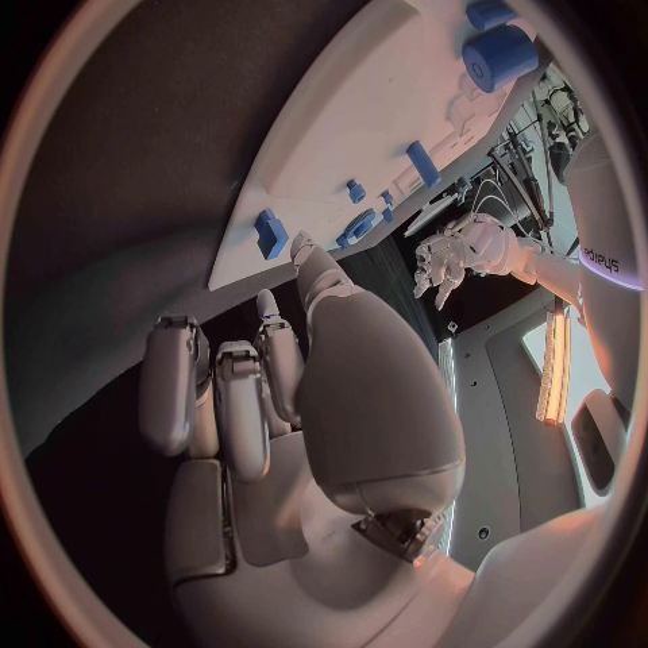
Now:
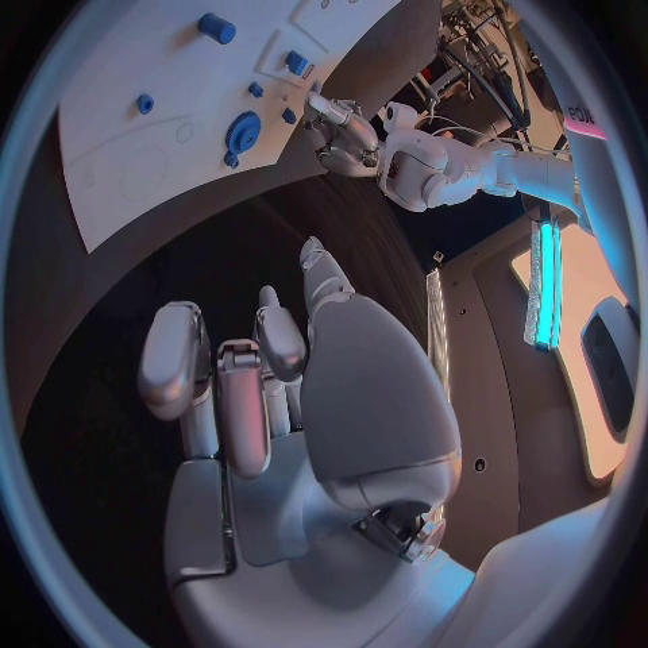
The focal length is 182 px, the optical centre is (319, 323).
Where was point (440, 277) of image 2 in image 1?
[453, 347]
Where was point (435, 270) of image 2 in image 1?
[448, 339]
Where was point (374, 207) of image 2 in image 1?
[399, 275]
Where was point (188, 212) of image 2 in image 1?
[285, 275]
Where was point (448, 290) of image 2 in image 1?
[461, 362]
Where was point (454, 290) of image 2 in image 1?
[466, 362]
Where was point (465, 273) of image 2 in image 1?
[477, 345]
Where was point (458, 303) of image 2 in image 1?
[469, 374]
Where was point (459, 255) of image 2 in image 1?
[472, 327]
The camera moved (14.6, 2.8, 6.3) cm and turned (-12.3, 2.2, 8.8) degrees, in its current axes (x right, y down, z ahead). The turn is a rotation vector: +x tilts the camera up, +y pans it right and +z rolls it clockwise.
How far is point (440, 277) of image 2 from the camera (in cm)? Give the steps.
In image 1: (453, 347)
Lens distortion: too large to triangulate
Depth ≈ 235.7 cm
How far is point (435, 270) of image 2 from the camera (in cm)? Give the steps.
In image 1: (448, 339)
Lens distortion: too large to triangulate
Depth ≈ 255.1 cm
